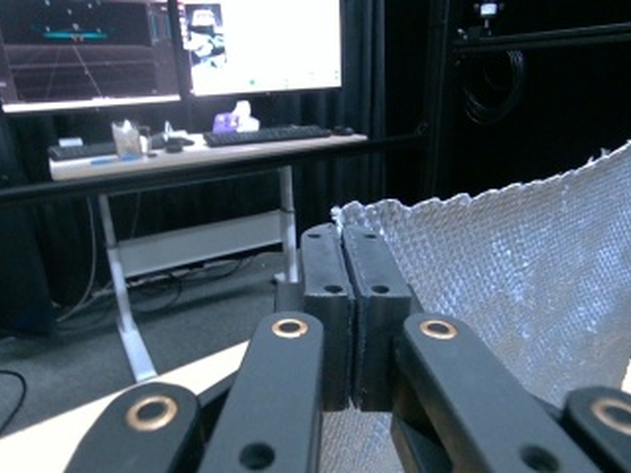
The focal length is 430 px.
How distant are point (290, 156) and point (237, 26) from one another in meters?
0.648

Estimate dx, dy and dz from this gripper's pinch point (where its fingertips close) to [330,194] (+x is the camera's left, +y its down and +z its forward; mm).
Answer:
(-78, -256, 2409)

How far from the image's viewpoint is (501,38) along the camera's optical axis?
122.6 cm

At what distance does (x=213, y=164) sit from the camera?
1.119m

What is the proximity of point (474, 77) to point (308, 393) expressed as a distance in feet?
5.073

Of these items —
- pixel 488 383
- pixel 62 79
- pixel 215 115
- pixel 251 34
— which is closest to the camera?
pixel 488 383

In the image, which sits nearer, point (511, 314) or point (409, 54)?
point (511, 314)

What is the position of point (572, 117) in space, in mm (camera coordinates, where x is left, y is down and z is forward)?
(-703, -327, 1198)

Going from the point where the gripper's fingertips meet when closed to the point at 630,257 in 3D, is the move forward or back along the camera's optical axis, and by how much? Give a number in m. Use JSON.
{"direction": "forward", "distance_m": 0.117}

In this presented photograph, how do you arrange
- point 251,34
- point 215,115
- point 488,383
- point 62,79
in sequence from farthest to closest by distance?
1. point 215,115
2. point 251,34
3. point 62,79
4. point 488,383

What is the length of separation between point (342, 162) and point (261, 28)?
1056 millimetres

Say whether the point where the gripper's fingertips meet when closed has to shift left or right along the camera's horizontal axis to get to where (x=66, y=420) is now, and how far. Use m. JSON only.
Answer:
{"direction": "left", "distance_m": 0.265}

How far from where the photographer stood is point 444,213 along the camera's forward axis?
0.171 metres

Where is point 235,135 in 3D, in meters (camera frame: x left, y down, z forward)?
(0.279, -0.352, 1.477)

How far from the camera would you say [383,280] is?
0.288 ft

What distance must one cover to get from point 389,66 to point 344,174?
3.851 feet

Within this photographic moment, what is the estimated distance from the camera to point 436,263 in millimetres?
170

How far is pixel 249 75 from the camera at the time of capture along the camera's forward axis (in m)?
1.607

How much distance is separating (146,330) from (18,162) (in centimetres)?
77.5

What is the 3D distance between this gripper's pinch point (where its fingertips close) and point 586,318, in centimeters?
17.4

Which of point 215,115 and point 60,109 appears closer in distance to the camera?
point 60,109

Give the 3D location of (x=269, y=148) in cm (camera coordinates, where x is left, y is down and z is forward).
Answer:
(13.9, -26.0, 126.7)

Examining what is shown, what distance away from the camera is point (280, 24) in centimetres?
160.2

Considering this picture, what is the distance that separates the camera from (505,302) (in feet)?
0.625

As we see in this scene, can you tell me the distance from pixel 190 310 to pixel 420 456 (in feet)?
6.124

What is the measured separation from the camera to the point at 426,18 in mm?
1382

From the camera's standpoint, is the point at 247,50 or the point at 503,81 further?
the point at 247,50
